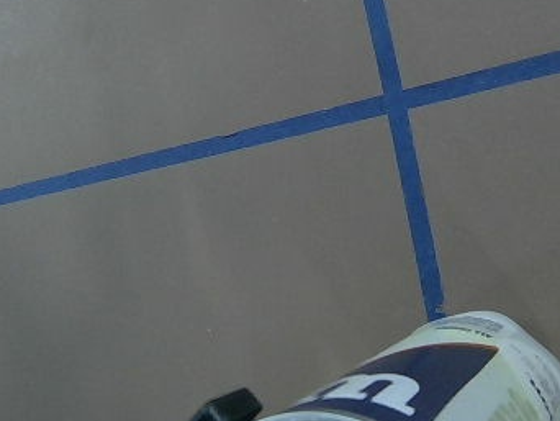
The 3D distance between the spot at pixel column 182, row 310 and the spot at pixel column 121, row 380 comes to 0.06 metres.
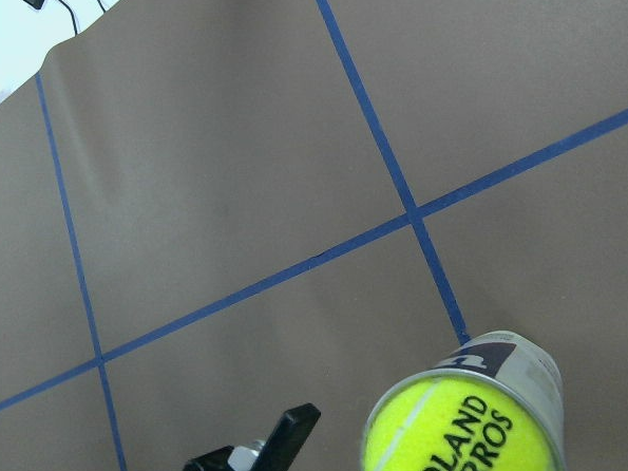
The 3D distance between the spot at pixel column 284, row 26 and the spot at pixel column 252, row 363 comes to 0.33 metres.
